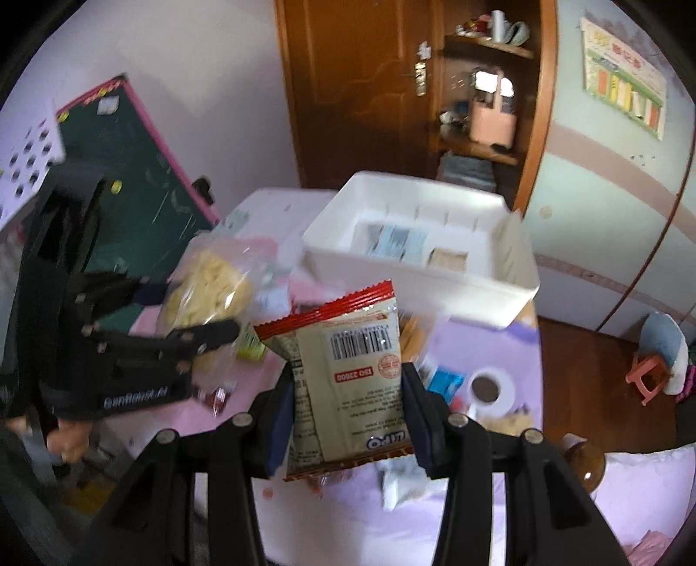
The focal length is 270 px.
(1) Distance from camera to the puffed snack bag located at (209, 292): does it exceed 16 inches?
Solution: no
(2) Say the depth of the barcode. Give it in inches.
Solution: 4.2
(3) Next: depth of the spot at (458, 117) minus depth of the spot at (498, 250). Give it in inches.
Solution: 20.6
(4) Point to the bin.
Solution: (418, 279)
